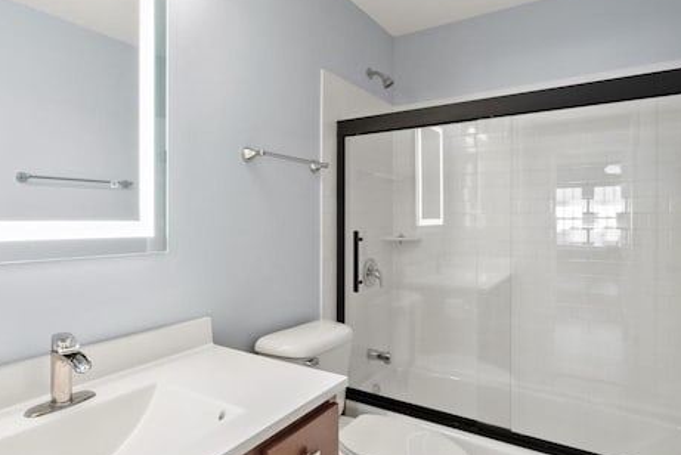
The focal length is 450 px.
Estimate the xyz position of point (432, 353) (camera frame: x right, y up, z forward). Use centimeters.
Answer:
(49, -70, 254)

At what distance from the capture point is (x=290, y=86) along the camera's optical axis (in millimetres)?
1878

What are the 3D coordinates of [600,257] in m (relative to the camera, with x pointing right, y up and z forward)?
(1.30, -0.15, 2.41)

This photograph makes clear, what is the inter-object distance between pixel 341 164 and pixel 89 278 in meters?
1.40

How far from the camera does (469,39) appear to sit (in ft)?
8.78

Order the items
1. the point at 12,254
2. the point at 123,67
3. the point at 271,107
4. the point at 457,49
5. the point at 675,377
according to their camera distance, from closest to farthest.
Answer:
the point at 12,254
the point at 123,67
the point at 271,107
the point at 675,377
the point at 457,49

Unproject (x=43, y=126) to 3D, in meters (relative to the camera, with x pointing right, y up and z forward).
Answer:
(-0.75, 0.25, 1.04)

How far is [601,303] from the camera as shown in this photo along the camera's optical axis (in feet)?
7.90

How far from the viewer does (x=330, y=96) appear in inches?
85.3

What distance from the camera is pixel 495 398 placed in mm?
2184

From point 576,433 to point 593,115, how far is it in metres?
1.54

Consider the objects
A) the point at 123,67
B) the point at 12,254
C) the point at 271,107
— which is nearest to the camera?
the point at 12,254

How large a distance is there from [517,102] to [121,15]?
1.53 metres

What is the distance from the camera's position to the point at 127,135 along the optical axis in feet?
4.06

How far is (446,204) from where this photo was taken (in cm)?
259

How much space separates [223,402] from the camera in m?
0.98

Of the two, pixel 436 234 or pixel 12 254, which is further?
pixel 436 234

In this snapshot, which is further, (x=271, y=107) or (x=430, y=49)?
(x=430, y=49)

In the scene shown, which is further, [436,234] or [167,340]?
[436,234]

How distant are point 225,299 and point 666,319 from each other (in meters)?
2.06

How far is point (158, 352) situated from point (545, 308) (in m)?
2.04

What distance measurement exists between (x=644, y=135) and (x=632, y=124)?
7cm

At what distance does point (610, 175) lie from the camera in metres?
2.38
